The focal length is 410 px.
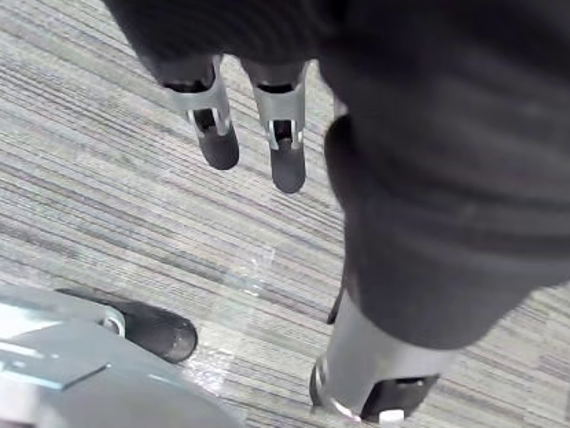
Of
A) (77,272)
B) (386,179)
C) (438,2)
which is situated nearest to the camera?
(438,2)

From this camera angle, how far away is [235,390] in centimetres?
56.8

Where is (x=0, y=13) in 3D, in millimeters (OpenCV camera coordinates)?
(-347, -247, 567)

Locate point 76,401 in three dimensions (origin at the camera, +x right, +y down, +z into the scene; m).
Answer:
(-0.068, 0.062, 0.142)

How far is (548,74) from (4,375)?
189 millimetres

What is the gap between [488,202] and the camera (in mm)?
58

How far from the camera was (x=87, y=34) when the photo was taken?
1.921 feet

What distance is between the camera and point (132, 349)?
9.13 inches

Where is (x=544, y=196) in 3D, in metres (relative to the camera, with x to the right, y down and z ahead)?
(0.038, -0.002, 0.055)

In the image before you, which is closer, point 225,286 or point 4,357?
point 4,357

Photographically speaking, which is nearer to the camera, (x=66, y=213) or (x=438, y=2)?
(x=438, y=2)

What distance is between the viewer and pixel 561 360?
704 millimetres

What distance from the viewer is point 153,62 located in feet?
0.35

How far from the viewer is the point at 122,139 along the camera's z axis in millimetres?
578

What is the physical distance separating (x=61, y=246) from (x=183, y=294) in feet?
0.51

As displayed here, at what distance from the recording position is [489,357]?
0.67 m

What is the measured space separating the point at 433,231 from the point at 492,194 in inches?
0.42

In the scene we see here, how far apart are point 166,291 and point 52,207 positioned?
0.17m

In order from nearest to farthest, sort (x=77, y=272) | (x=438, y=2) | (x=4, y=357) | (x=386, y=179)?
1. (x=438, y=2)
2. (x=386, y=179)
3. (x=4, y=357)
4. (x=77, y=272)

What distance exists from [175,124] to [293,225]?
8.47 inches

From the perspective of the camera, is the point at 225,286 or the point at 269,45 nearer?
the point at 269,45

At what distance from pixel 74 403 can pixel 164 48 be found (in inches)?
4.57

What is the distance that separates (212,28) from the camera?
0.08 m
